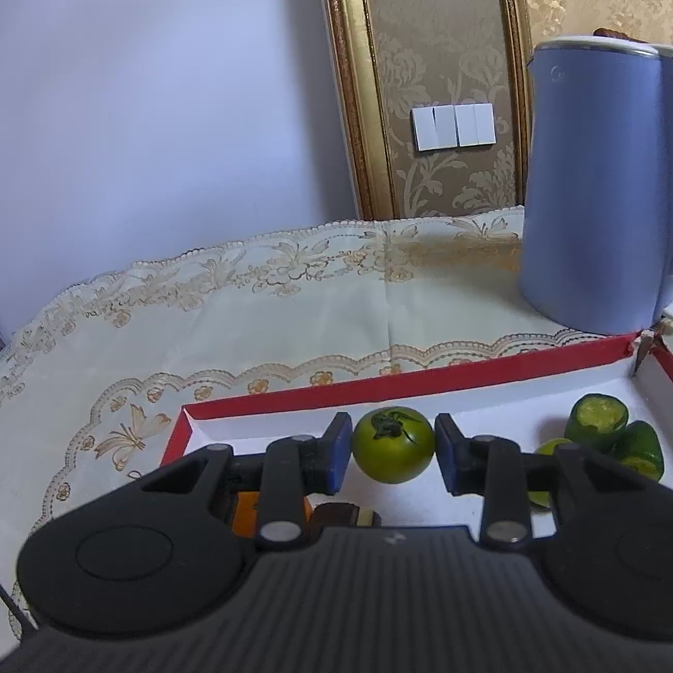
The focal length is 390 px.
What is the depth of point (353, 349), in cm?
31.0
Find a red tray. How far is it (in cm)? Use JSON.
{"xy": [510, 369], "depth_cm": 22.8}
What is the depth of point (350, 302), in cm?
37.0
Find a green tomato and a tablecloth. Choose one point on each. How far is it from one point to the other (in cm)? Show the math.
Green tomato: at (393, 452), depth ≈ 13.5 cm
Tablecloth: at (303, 321), depth ≈ 35.3 cm
Offset across the image ≈ 9.8 cm
Depth offset = 35.3 − 13.5 = 21.8 cm
Total distance = √(offset across the image² + depth offset²) = √(9.8² + 21.8²) = 23.9 cm
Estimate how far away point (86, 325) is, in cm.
41.7
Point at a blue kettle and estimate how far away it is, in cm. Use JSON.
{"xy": [603, 197], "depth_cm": 23.2}
